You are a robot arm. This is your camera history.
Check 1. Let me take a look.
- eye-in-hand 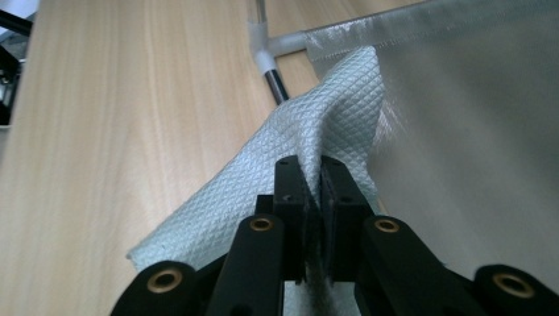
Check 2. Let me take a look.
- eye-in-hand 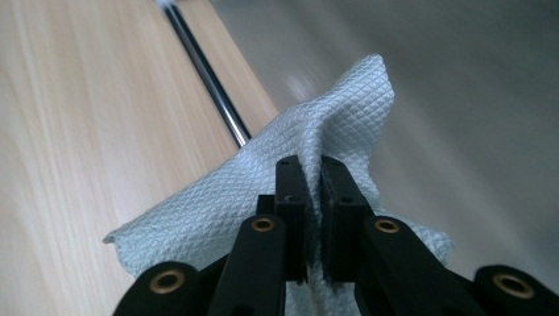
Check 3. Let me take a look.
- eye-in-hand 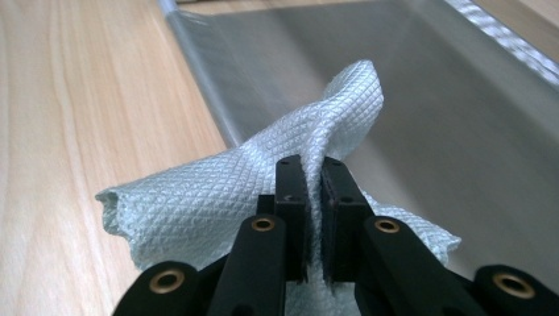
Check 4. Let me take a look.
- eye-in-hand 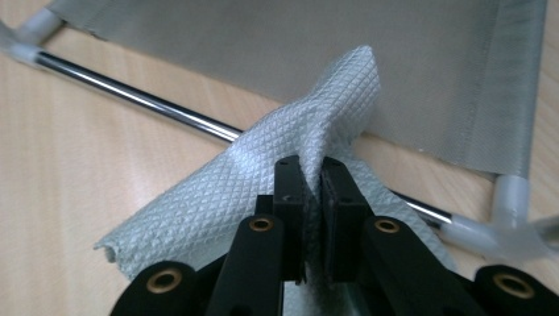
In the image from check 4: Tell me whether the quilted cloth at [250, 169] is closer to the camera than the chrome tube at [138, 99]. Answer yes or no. Yes.
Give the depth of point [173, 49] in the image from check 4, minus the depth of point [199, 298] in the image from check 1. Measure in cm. 10.8
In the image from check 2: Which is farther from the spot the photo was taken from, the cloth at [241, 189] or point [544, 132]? point [544, 132]
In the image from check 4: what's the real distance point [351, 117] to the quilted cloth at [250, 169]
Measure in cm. 3.9
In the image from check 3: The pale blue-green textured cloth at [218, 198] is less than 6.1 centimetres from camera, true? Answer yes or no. No.
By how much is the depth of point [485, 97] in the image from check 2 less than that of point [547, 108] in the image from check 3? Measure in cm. 2.7
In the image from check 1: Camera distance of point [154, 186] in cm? 14.5
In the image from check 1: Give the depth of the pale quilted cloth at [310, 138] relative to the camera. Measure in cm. 9.8
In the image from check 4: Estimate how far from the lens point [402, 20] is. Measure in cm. 16.9
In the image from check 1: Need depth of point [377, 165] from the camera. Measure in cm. 14.5
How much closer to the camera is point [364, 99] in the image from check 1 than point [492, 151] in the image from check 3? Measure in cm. 5.7
